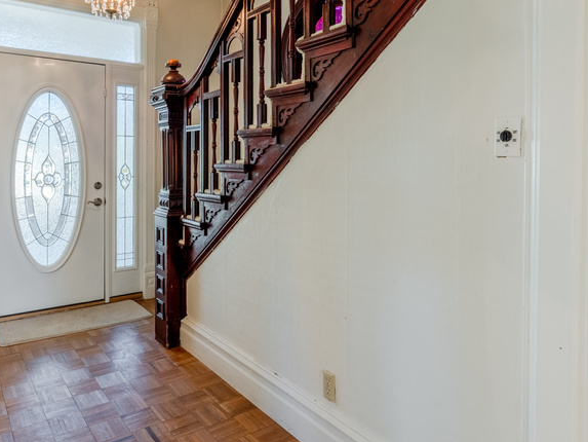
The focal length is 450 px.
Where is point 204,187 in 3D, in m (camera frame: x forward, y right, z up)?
(2.55, -0.52, 0.20)

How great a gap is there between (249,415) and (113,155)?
239 cm

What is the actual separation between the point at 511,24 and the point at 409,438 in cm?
125

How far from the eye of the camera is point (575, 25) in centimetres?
104

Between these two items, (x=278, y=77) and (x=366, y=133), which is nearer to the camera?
(x=366, y=133)

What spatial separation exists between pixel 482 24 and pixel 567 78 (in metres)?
0.28

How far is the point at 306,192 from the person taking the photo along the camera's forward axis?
184cm

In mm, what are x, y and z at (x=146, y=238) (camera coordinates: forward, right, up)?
(3887, -1311, -150)

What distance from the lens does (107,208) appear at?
11.8 ft

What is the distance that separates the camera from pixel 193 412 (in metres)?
2.16

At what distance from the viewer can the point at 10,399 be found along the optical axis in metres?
2.19

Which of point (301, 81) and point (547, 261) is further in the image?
point (301, 81)

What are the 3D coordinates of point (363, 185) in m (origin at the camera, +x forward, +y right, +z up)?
(1.60, 0.23, 0.13)

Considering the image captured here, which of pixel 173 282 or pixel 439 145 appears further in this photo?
pixel 173 282

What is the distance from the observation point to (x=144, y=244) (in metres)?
3.88

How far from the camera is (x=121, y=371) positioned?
2521 millimetres

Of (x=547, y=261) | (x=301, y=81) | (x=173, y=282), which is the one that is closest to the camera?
(x=547, y=261)

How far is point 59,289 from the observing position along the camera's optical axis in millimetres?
3435

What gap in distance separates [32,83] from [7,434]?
94.3 inches

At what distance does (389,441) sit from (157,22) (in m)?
3.53

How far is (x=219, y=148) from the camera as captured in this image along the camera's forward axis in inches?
94.1

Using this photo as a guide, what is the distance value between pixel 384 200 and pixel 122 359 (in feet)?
6.38

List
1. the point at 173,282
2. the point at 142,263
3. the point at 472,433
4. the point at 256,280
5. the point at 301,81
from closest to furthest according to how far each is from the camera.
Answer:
1. the point at 472,433
2. the point at 301,81
3. the point at 256,280
4. the point at 173,282
5. the point at 142,263
